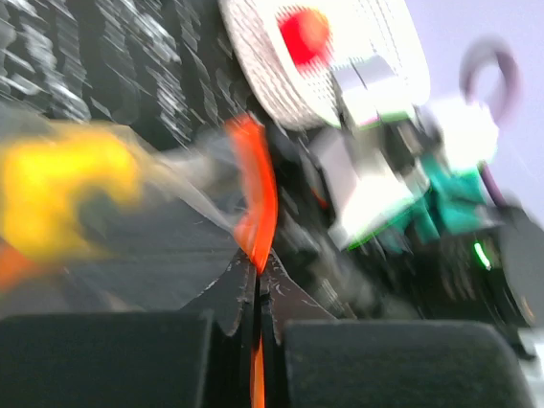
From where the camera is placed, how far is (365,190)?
0.552ft

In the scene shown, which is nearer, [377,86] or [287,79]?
[377,86]

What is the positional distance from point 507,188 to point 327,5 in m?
0.479

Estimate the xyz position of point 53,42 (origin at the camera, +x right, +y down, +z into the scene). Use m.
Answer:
(-0.191, -0.141, 0.319)

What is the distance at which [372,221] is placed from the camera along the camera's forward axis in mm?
178

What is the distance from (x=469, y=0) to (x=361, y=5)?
0.267 metres

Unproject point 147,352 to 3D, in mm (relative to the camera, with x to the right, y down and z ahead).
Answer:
(-11, 13, 32)

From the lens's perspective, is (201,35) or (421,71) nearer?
(201,35)

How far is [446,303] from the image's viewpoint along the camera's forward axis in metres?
0.188

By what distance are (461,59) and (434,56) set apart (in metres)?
0.057

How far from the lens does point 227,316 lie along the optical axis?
81 millimetres

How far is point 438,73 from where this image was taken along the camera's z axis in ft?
2.598

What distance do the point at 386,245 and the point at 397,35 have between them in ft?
1.766

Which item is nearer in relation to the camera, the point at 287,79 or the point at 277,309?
the point at 277,309

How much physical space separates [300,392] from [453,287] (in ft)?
0.577

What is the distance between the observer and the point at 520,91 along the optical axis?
690 mm

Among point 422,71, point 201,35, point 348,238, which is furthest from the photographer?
point 422,71

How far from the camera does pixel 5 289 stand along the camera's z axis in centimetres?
24.8

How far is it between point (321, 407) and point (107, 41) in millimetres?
400

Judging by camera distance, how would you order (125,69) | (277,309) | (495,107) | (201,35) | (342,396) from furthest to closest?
(495,107) > (201,35) > (125,69) > (277,309) > (342,396)

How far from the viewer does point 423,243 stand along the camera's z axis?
0.678 ft

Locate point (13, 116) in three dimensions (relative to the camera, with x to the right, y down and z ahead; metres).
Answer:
(-0.203, -0.069, 0.287)

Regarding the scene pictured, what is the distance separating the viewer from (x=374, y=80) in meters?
0.154
